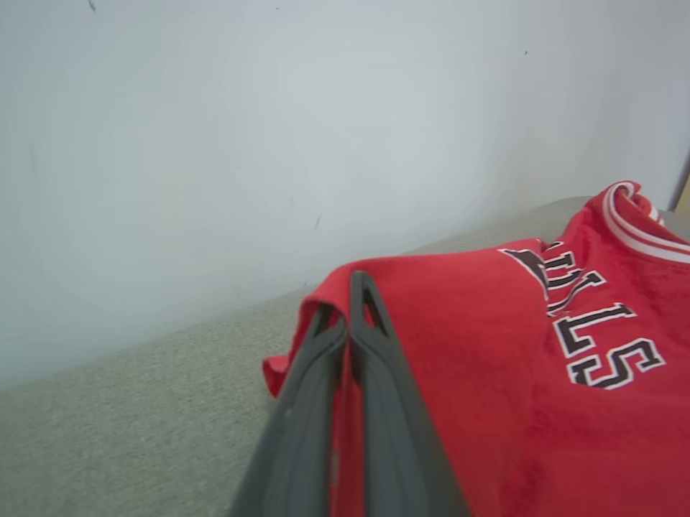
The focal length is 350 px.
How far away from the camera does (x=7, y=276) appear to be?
31.0 centimetres

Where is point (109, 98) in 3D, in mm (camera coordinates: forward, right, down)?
(311, -215, -146)

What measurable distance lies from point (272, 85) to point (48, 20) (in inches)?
7.74

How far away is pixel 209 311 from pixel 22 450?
10.67 inches

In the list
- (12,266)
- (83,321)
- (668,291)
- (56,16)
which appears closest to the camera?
(668,291)

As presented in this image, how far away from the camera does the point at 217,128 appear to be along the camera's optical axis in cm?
36.5

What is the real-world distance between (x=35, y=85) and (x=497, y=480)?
1.421 ft

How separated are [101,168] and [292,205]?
20.2 cm

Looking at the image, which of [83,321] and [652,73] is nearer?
[83,321]

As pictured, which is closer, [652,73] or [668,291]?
[668,291]

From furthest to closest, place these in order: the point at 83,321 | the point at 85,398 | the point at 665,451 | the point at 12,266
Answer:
the point at 83,321 > the point at 12,266 > the point at 85,398 > the point at 665,451

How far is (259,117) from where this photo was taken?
38.2 centimetres

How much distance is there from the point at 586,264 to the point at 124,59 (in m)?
0.435

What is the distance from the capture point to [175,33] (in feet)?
1.051

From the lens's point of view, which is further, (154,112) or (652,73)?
(652,73)

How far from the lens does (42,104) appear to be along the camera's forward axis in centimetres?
28.8

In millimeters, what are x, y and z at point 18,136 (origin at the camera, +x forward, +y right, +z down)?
(285, -281, -106)

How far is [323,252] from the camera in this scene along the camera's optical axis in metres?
0.484

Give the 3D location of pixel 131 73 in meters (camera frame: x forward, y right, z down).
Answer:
(0.314, -0.195, -0.170)

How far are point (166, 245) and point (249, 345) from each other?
20.5 centimetres

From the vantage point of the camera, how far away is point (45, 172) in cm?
30.3

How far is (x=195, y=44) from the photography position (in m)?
0.331

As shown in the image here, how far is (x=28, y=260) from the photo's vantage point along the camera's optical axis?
315 mm
